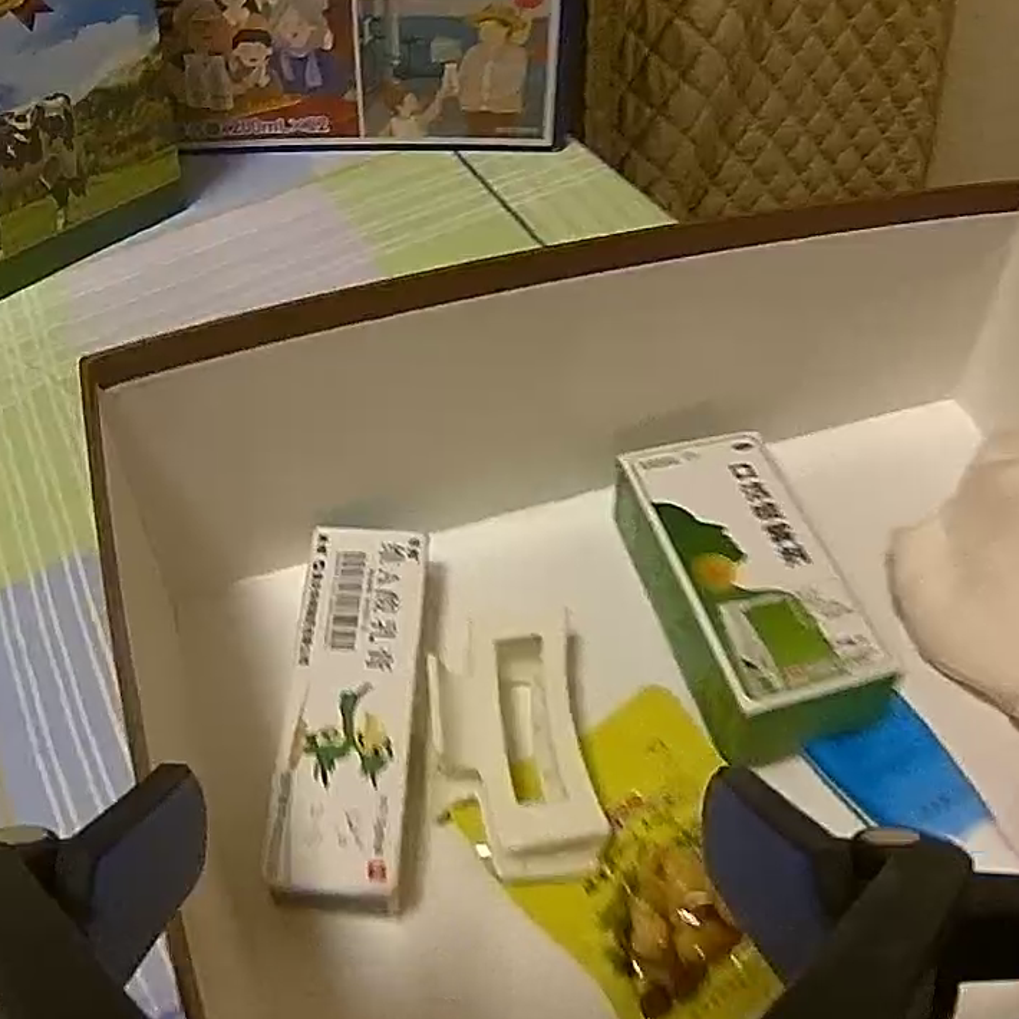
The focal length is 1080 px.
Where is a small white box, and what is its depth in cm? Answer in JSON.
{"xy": [337, 805], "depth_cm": 29.7}
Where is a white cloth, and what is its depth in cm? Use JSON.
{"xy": [1006, 579], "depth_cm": 33.4}
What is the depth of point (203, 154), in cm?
55.2
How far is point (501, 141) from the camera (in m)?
0.546
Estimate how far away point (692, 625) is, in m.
0.330
